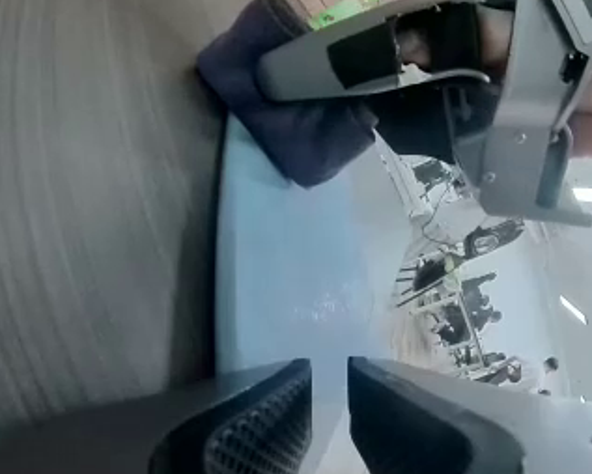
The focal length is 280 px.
camera range to the notebook at (273, 267) ... 138 millimetres
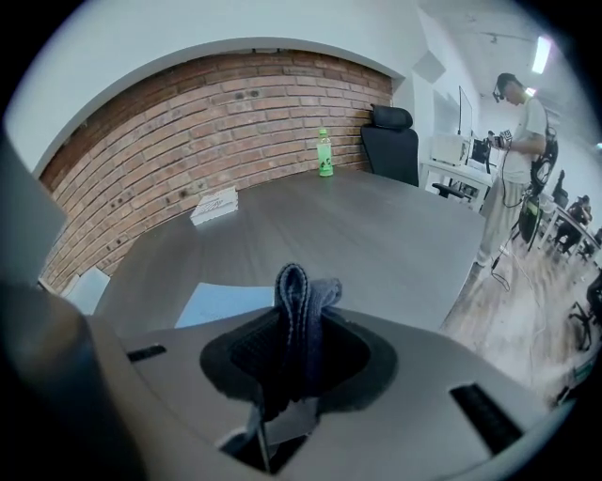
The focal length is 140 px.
camera range to the green bottle at (325, 154) ... 572 millimetres
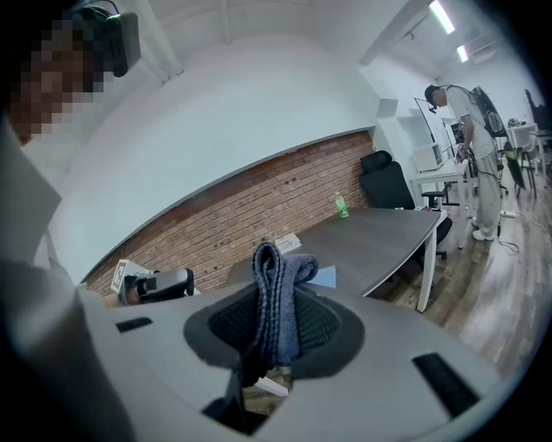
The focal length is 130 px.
camera range to the folded dark blue cloth at (279, 302) ... 88 millimetres
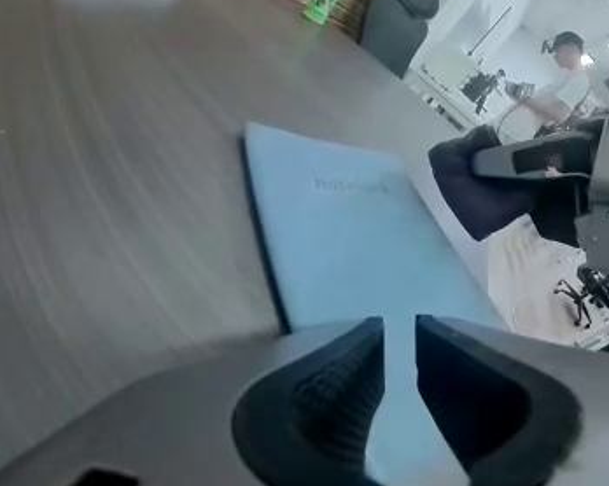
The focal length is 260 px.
camera range to the blue cover at (340, 238) ... 157 millimetres
